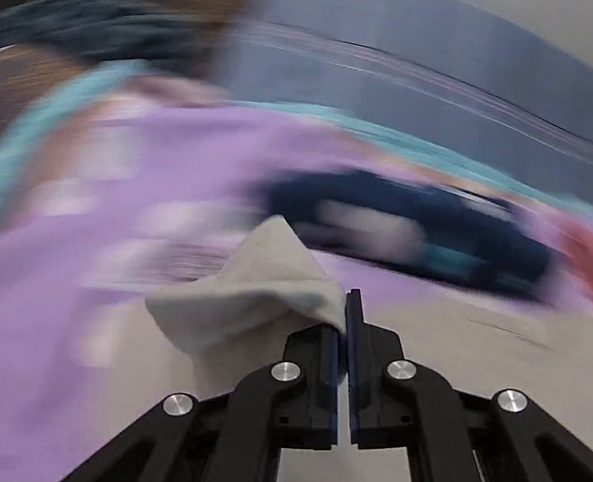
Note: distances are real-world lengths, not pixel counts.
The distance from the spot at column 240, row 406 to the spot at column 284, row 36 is 84.3 cm.
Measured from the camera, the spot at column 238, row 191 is 43.7 cm away.
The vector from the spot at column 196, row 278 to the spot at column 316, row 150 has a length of 31.9 cm.
